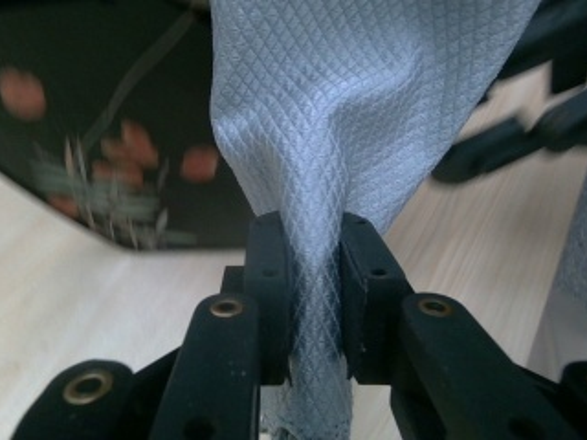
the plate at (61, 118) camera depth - 14.1 cm
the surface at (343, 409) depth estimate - 8.4 cm
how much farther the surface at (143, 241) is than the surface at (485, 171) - 4.5 cm
